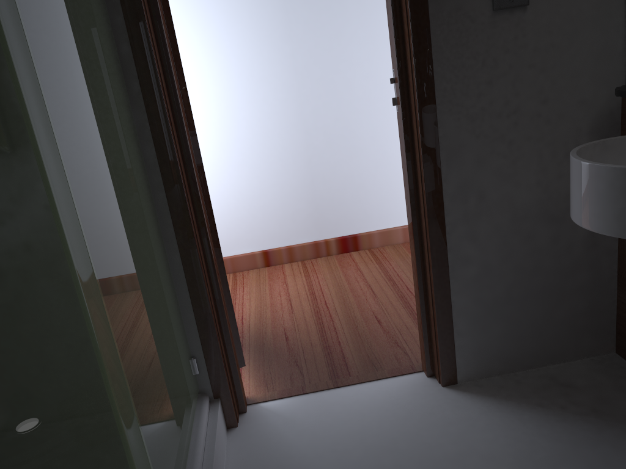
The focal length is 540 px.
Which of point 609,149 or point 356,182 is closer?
point 609,149

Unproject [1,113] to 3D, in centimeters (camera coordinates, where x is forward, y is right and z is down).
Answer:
(85, -49, -19)

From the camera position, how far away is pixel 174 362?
1.56m

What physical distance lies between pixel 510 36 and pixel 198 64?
192 cm

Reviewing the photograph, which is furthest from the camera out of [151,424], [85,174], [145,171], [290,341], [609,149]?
[290,341]

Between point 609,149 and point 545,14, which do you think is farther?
point 545,14

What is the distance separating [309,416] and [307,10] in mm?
2204

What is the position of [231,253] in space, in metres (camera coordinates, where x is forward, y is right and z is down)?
(3.39, -0.51, 0.12)

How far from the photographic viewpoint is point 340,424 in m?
1.86

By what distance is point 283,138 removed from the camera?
3.22 m

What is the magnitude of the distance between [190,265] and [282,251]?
1676 millimetres

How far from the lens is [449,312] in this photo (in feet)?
6.19

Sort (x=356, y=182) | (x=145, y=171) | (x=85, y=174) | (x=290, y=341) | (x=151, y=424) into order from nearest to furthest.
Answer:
1. (x=85, y=174)
2. (x=151, y=424)
3. (x=145, y=171)
4. (x=290, y=341)
5. (x=356, y=182)

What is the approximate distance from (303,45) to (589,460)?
96.9 inches

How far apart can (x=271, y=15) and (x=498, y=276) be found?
6.53 feet

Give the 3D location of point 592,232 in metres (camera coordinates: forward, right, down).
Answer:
(1.86, 0.96, -0.01)

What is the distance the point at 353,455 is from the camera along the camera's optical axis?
5.57 feet

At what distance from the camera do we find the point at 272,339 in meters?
2.50

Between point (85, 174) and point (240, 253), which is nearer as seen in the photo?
point (85, 174)

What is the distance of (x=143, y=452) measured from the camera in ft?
3.47

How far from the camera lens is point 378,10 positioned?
3.08 m

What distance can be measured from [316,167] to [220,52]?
861mm

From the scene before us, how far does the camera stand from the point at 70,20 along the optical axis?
116 cm
